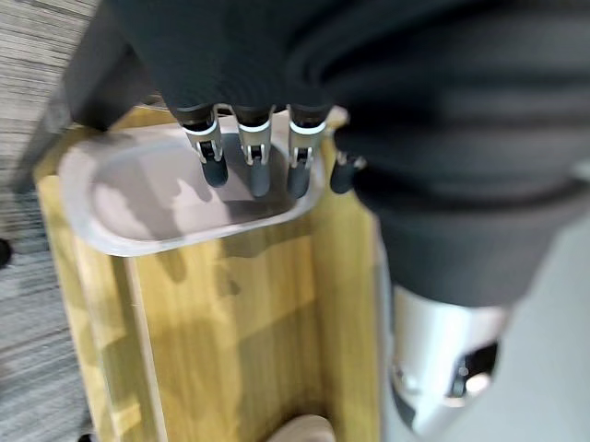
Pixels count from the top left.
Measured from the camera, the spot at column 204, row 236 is 23.3 cm away.
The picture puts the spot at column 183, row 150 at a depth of 22.1 cm.
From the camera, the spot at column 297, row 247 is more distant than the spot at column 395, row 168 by 31.0 cm.
